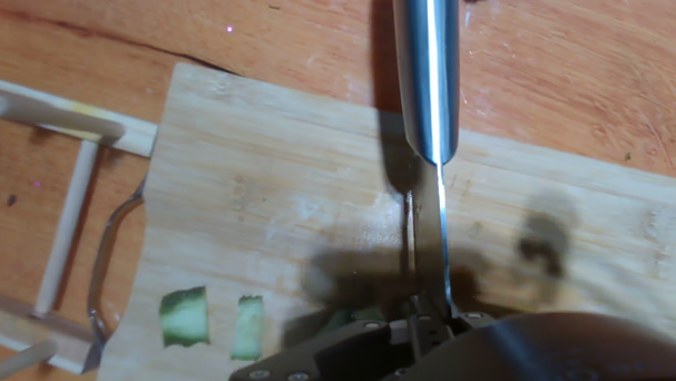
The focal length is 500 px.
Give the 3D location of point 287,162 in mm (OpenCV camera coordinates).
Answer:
(-28, -16, 280)

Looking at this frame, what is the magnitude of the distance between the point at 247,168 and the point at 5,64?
0.550 ft

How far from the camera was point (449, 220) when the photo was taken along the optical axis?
0.274 metres

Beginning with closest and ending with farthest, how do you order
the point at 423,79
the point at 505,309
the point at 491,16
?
the point at 423,79 < the point at 505,309 < the point at 491,16

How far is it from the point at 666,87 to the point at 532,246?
0.122 m

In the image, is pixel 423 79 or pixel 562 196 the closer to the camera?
pixel 423 79

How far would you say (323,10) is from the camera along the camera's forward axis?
300 millimetres

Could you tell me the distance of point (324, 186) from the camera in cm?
27.9

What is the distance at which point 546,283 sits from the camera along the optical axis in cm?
27.1

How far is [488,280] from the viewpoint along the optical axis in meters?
0.272

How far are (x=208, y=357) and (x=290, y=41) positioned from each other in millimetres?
186

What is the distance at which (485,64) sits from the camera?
293mm

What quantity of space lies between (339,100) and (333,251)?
0.084 metres

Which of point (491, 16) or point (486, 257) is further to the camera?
point (491, 16)

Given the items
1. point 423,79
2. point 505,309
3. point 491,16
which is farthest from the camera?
point 491,16

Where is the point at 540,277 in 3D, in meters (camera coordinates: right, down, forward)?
(0.109, 0.047, 0.271)

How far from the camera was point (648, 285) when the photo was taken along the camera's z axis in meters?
0.268

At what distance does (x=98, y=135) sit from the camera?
282 millimetres

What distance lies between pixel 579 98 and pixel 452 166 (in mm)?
86

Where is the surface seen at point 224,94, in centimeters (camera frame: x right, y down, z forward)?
(-6.4, -5.4, 28.3)

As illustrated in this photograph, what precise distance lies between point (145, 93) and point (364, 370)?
0.238 metres

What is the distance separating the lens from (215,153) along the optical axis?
0.928 feet
